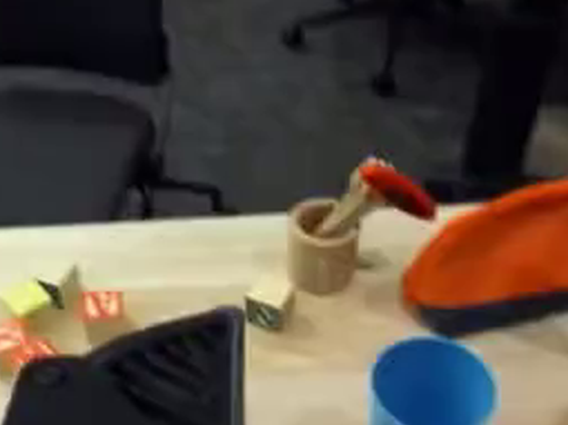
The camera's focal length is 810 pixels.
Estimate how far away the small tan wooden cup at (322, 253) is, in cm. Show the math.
Physical span ≈ 7.9 cm
Edge pixels: (322, 199), (322, 292)
Span in the image = 292 − 199 = 93 px
Distance = focal length × physical span ÷ span in the image = 810 × 7.9 ÷ 93 = 68.8 cm
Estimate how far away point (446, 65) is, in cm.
259.9
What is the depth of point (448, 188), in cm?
204.6
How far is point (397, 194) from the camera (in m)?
0.62
